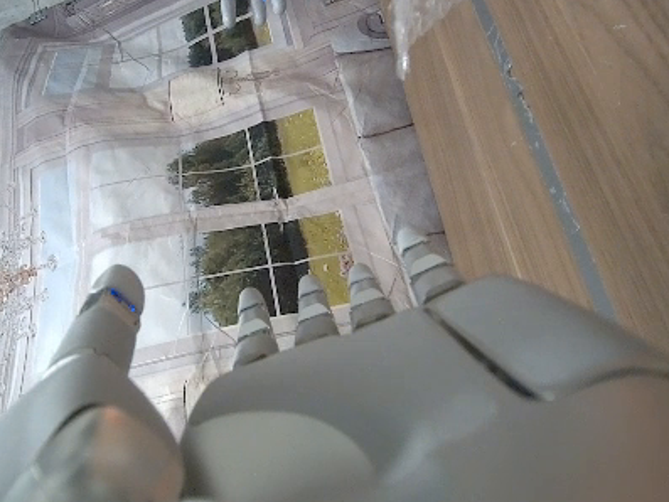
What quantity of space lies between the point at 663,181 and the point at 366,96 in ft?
1.63

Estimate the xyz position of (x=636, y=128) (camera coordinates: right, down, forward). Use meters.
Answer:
(0.165, -0.064, 0.249)

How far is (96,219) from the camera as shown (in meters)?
0.55

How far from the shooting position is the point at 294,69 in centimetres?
70.6

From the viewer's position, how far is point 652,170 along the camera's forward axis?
244 millimetres

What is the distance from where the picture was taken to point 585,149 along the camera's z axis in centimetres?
28.9

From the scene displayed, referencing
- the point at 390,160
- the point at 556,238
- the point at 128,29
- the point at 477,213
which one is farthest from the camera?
the point at 128,29

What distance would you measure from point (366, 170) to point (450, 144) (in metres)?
0.15

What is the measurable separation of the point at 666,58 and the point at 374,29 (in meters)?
0.58

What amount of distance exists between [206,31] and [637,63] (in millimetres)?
762

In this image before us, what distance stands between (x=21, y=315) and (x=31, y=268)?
0.08 m

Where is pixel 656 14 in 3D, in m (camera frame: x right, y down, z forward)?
(0.157, -0.110, 0.224)

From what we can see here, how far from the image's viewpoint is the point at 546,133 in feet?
1.07

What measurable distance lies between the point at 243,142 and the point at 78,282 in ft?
1.14

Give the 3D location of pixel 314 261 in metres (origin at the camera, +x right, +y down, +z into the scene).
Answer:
(-0.034, 0.015, 0.561)

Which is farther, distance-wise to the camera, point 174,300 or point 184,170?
point 184,170

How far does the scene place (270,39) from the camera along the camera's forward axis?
2.419ft

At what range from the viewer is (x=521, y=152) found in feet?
1.18

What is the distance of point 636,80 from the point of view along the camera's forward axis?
0.795ft

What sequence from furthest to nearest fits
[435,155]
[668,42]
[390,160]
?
1. [390,160]
2. [435,155]
3. [668,42]

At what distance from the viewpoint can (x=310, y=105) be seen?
0.67 metres

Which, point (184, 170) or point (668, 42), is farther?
point (184, 170)

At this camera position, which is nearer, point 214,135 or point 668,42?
point 668,42
